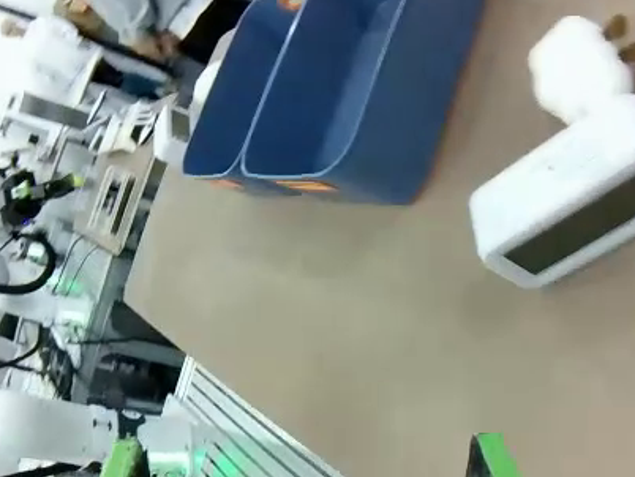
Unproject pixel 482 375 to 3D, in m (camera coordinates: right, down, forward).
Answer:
(0.119, 0.098, 0.393)

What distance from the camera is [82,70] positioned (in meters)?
3.409

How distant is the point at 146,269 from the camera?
1069 millimetres

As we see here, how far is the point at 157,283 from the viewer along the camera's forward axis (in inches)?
39.12

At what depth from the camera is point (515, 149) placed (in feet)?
1.434

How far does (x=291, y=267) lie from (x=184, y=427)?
56.8 cm

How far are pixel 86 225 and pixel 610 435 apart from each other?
2.414 meters

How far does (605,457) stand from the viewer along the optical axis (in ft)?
0.969

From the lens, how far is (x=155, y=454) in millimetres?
953

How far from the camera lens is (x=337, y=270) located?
575 mm

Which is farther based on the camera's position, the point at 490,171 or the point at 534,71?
the point at 490,171

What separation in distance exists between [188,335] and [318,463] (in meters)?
0.262

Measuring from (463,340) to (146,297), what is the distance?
2.424 feet

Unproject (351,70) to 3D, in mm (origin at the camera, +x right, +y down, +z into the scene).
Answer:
(39, -204, 674)

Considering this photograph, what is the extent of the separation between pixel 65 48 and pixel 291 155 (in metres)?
3.369

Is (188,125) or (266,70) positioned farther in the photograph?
(188,125)

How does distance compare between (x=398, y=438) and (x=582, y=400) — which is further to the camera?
(x=398, y=438)

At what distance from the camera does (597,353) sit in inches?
12.80

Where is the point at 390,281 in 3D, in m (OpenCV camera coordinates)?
(0.065, 0.038, 0.506)

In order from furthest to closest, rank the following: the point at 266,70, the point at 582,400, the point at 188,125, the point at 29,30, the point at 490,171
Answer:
the point at 29,30
the point at 188,125
the point at 266,70
the point at 490,171
the point at 582,400

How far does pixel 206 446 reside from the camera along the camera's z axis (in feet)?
3.276

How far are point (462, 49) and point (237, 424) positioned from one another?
708 mm

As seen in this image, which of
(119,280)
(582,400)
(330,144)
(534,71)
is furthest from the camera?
(119,280)
